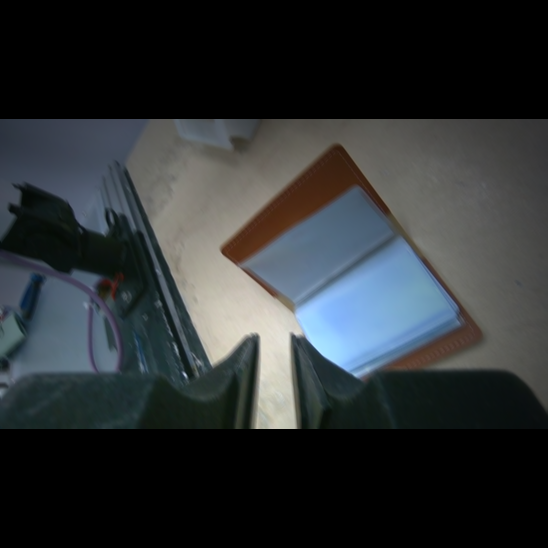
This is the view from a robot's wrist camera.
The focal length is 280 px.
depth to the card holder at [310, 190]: 17cm
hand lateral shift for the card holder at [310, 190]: 2cm right
